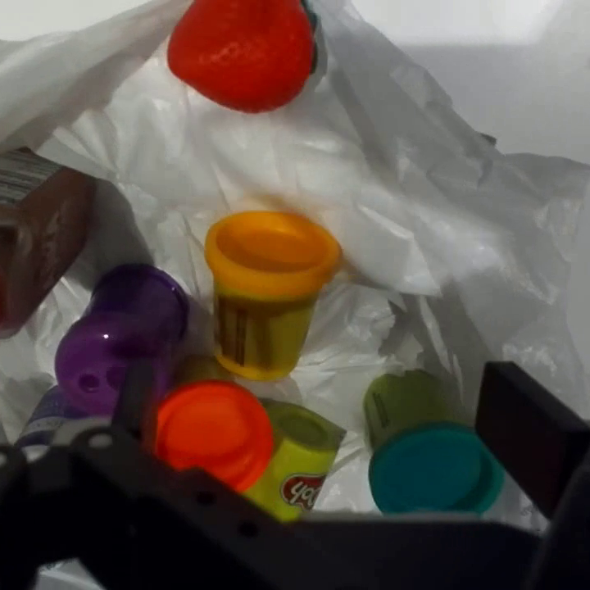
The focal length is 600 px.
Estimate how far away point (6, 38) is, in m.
0.23
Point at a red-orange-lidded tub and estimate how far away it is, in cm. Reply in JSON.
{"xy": [214, 434], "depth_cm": 23.3}
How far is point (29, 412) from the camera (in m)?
0.31
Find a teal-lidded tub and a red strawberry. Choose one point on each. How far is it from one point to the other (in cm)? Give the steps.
Teal-lidded tub: pixel (433, 460), depth ≈ 23.6 cm
Red strawberry: pixel (245, 57), depth ≈ 17.7 cm
Difference in the image plane ≈ 15.5 cm
Depth difference = 23.6 − 17.7 = 5.9 cm
Straight-line distance = √(difference in the image plane² + depth difference²) = √(15.5² + 5.9²) = 16.6 cm
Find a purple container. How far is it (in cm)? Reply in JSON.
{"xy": [126, 336], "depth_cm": 22.5}
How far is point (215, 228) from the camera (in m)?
0.23
